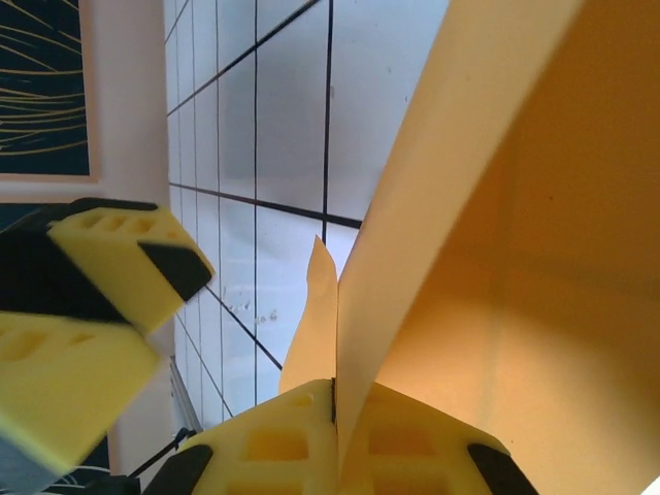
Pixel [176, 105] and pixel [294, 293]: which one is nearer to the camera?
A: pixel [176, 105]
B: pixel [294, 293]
B
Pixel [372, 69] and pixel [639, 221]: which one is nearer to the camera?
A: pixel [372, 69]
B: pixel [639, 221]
B
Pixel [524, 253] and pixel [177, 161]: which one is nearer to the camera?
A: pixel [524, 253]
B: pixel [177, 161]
A
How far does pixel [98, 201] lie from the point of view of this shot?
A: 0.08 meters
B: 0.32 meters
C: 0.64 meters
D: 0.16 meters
D
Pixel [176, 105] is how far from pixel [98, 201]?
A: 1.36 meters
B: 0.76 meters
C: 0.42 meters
C
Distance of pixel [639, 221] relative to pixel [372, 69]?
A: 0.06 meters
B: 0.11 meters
B
